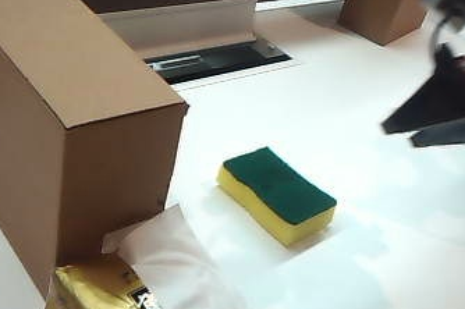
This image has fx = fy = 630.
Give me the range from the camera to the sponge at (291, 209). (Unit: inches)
23.4

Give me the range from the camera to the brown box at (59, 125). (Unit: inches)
15.0

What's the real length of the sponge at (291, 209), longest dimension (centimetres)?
11.1

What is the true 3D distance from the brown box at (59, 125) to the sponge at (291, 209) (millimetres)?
280

